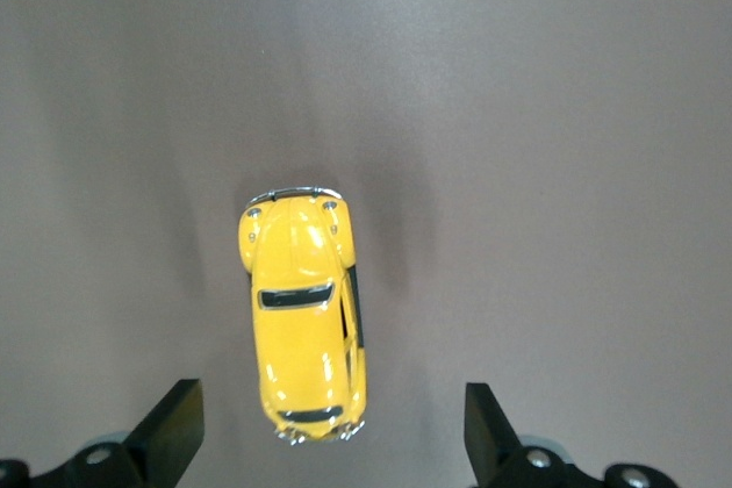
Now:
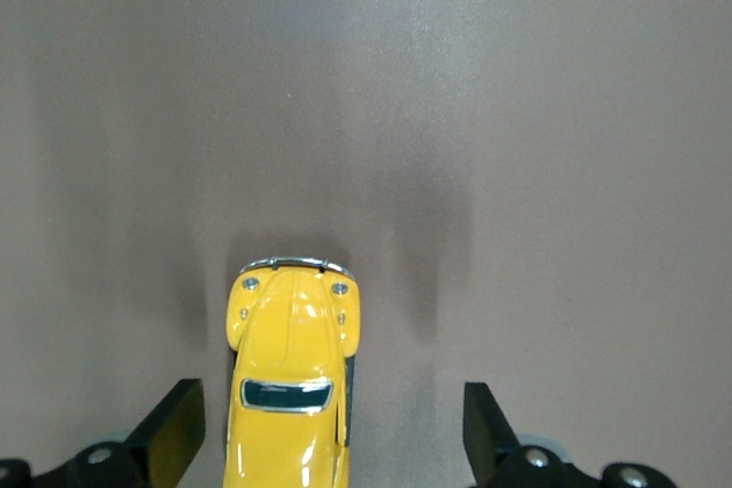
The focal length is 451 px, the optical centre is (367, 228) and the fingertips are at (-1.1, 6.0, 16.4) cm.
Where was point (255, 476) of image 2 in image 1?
[284, 374]
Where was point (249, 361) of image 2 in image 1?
[262, 275]
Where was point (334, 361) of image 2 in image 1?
[332, 265]
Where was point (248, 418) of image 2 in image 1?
[267, 320]
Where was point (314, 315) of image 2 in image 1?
[311, 230]
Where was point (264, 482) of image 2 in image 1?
[293, 379]
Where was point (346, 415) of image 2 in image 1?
[354, 315]
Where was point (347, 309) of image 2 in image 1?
[339, 222]
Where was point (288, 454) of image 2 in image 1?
[307, 347]
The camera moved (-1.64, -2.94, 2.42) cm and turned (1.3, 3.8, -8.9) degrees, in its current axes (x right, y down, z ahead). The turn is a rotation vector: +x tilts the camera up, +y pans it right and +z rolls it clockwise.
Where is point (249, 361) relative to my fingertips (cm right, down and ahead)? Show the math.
Same point in image 1: (262, 275)
Lens distortion: small
Without the rotation = (262, 275) rotated by (-1.3, -3.8, 8.9) degrees = (223, 267)
Shift in y = 267 − 361 = -94 px
Pixels from centre = 267 − 228 = 39 px
Depth = (focal length × move down − pixels from centre × move ahead) ÷ shift = (451 × (-2.94) − 39 × 2.42) ÷ (-94) = (-1325.94 − 94.38) ÷ (-94) = -1420.32 ÷ (-94) = 15.1 cm
Right of the camera = (x − centre x) × depth ÷ focal length = (249 − 367) × 15.1 ÷ 451 = -4.0 cm
Down from the camera = (y − centre y) × depth ÷ focal length = (361 − 228) × 15.1 ÷ 451 = 4.5 cm
From the fingertips = (right, down, depth) − fingertips = (-4.0, 4.5, 15.1) − (-1.1, 6.0, 16.4) = (-2.9, -1.5, -1.3) cm
Between the fingers? maybe
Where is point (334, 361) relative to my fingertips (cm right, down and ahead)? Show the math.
Same point in image 1: (332, 265)
Lens distortion: small
Without the rotation = (332, 265) rotated by (-1.3, -3.8, 8.9) degrees = (296, 267)
Shift in y = 267 − 361 = -94 px
Pixels from centre = 267 − 228 = 39 px
Depth = (focal length × move down − pixels from centre × move ahead) ÷ shift = (451 × (-2.94) − 39 × 2.42) ÷ (-94) = (-1325.94 − 94.38) ÷ (-94) = -1420.32 ÷ (-94) = 15.1 cm
Right of the camera = (x − centre x) × depth ÷ focal length = (334 − 367) × 15.1 ÷ 451 = -1.1 cm
Down from the camera = (y − centre y) × depth ÷ focal length = (361 − 228) × 15.1 ÷ 451 = 4.5 cm
From the fingertips = (right, down, depth) − fingertips = (-1.1, 4.5, 15.1) − (-1.1, 6.0, 16.4) = (0.0, -1.5, -1.3) cm
Between the fingers? maybe
